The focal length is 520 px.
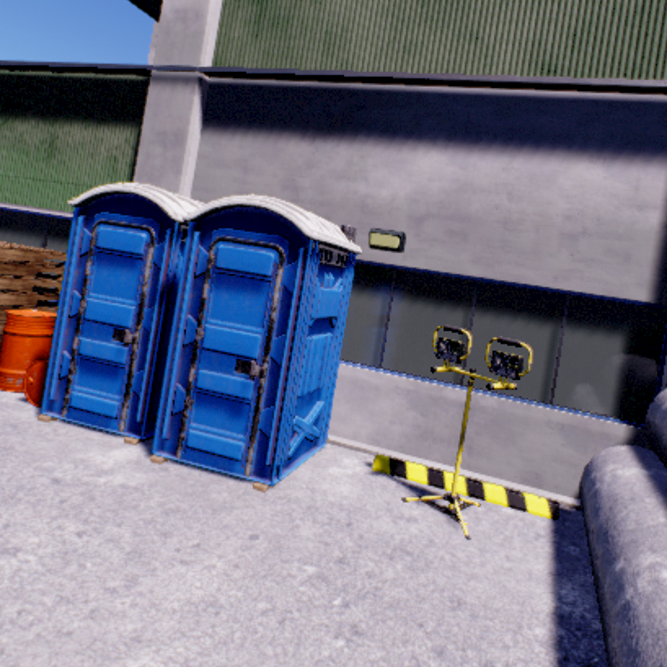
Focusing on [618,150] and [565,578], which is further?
[618,150]

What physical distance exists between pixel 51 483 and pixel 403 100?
6043 mm

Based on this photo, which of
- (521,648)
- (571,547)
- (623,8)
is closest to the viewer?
(521,648)

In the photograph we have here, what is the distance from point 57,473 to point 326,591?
2.96 meters

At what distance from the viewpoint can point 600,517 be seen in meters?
4.30

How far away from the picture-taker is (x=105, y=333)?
6.55 m

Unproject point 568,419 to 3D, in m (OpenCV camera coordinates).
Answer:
(2.91, 1.05, 6.32)

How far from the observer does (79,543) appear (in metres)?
4.29

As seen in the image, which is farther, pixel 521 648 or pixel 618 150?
pixel 618 150

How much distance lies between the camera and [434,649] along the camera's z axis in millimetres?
3540

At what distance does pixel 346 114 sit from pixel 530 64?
8.54ft

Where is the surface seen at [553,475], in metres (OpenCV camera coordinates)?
(2.74, 1.73, 6.42)

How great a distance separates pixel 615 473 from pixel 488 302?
265 centimetres

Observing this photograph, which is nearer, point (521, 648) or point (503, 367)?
point (521, 648)

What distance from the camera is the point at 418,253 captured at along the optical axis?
6960mm

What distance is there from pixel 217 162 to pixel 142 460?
180 inches

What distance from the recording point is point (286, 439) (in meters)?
5.70

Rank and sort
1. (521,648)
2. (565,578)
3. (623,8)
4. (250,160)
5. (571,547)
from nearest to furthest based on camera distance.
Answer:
(521,648), (565,578), (571,547), (623,8), (250,160)

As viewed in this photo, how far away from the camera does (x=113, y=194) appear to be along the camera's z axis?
6.49 meters

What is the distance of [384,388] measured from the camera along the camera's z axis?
23.8ft

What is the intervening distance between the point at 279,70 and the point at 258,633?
6.88 meters

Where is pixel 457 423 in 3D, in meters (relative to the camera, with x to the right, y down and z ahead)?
(1.65, 1.15, 6.87)

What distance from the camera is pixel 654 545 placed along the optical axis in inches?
131
